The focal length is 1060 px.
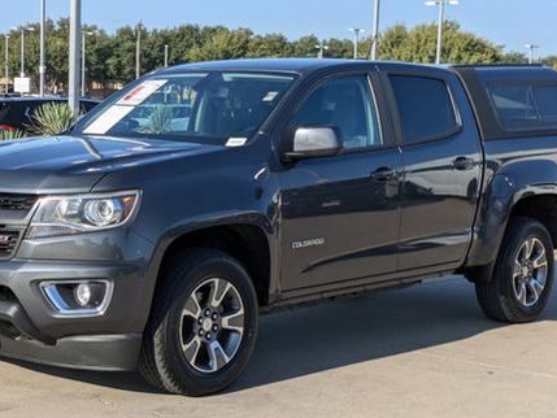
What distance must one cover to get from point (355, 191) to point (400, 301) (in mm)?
2894

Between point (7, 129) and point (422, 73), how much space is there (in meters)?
10.9

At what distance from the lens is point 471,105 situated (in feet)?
27.0

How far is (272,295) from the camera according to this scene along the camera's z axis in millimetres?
6553

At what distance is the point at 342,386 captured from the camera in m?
6.51

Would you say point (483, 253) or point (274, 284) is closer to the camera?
point (274, 284)

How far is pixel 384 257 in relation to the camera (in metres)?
7.26

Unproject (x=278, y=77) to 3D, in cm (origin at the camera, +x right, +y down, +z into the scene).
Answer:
(0, -87, 704)

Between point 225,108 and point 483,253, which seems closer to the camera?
point 225,108

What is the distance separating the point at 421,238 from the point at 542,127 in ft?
6.50

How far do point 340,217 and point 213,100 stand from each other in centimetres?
115

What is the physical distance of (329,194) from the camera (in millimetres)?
6758

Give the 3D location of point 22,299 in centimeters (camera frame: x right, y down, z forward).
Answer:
(-135, 48, 553)

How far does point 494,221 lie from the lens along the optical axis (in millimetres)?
8194

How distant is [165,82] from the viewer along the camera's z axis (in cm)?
748

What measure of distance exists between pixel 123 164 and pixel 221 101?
4.28ft

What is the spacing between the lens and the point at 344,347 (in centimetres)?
762

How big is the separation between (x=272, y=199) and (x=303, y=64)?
128 centimetres

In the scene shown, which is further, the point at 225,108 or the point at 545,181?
the point at 545,181

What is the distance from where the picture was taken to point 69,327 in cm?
557

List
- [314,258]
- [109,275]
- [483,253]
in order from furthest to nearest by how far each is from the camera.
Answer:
1. [483,253]
2. [314,258]
3. [109,275]

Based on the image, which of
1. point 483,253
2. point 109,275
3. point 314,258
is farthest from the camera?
point 483,253

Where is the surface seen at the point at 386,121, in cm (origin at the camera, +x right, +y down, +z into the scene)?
(75, -61, 740)
